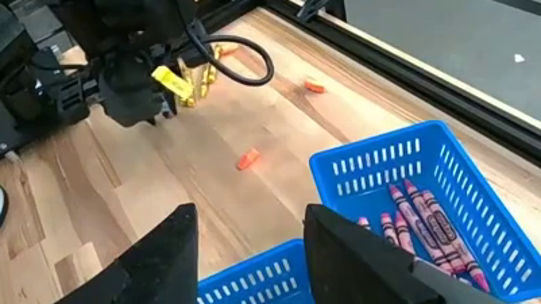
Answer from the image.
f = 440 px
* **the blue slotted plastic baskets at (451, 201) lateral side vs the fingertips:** right
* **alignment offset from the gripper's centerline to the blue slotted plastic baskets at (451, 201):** right: 0.180 metres; down: 0.112 metres
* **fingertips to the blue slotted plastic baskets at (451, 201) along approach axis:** 0.221 metres
